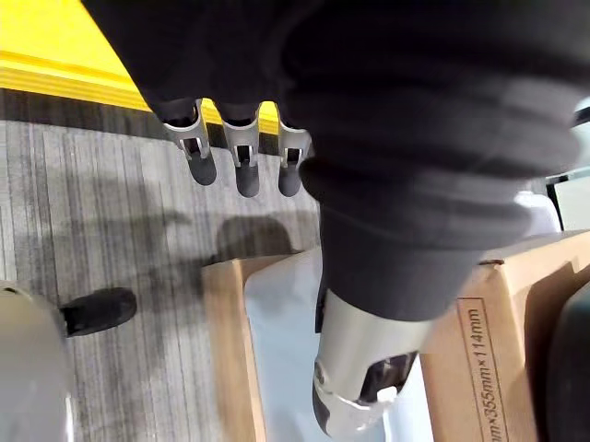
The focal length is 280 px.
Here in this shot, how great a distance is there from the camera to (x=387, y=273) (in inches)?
2.47

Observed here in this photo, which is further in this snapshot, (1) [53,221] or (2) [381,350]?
(1) [53,221]

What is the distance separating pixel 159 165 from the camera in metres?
0.587

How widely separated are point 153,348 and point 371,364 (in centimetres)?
57.7

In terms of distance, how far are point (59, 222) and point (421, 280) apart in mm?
622

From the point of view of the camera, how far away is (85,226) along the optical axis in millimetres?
507

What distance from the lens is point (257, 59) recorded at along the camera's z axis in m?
0.066

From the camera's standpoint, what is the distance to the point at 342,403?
3.47 inches

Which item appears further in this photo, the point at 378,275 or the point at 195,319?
the point at 195,319

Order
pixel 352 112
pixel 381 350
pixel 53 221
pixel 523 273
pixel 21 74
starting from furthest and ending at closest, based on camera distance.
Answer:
pixel 53 221, pixel 21 74, pixel 523 273, pixel 381 350, pixel 352 112

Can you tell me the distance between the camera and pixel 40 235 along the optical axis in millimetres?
473

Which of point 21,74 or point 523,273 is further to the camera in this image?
point 21,74

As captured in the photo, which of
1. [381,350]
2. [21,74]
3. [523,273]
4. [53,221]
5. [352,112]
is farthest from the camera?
[53,221]

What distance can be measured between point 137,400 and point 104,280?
226mm

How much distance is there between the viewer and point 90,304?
1.561ft

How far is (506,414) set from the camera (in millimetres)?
178

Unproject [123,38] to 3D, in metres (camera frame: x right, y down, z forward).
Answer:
(-0.043, -0.046, 0.067)

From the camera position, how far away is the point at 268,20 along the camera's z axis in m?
0.053

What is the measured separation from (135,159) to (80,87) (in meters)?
0.163

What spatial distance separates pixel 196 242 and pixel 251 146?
0.484 m

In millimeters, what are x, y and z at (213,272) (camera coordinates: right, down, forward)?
(-172, 81, 544)

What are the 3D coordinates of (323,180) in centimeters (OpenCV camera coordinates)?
(0.5, -1.1, 6.3)

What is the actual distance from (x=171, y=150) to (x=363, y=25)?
648 mm
